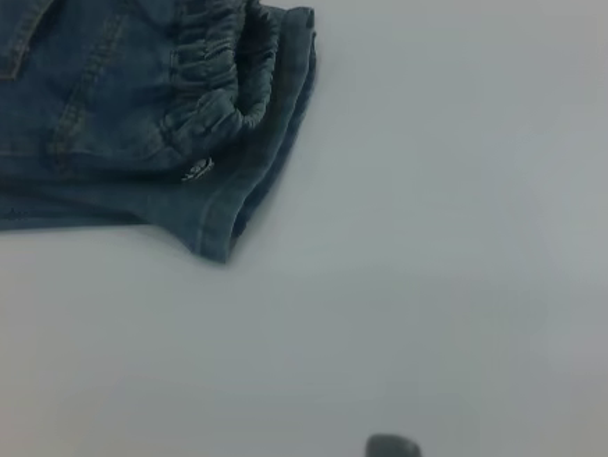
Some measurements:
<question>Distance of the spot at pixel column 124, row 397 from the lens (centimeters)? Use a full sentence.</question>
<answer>The range from the camera to the spot at pixel column 124, row 397 is 43.8 cm.</answer>
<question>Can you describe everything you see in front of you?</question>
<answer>A dark blue denim garment with a gathered, elastic-looking band lies on a plain, pale surface, running out of view at the upper left. A small white mark shows on the fabric. At the bottom edge there is a blurry dark grey tip, probably part of my gripper, and the rest of the surface is empty.</answer>
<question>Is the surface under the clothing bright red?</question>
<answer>No, the surface is a pale whitish grey.</answer>
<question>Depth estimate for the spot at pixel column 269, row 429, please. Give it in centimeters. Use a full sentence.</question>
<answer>The camera sees the spot at pixel column 269, row 429 at a depth of 42.0 cm.</answer>
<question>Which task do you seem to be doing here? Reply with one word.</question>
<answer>Folding</answer>
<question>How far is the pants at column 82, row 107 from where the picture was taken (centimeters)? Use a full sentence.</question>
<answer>Looking through the camera, the pants at column 82, row 107 is about 52.5 cm away.</answer>
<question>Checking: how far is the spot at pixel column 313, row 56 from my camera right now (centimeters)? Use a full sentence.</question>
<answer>In camera coordinates, the spot at pixel column 313, row 56 has a depth of 55.9 cm.</answer>
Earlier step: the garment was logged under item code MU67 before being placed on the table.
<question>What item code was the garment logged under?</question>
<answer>The garment was logged under item code MU67.</answer>
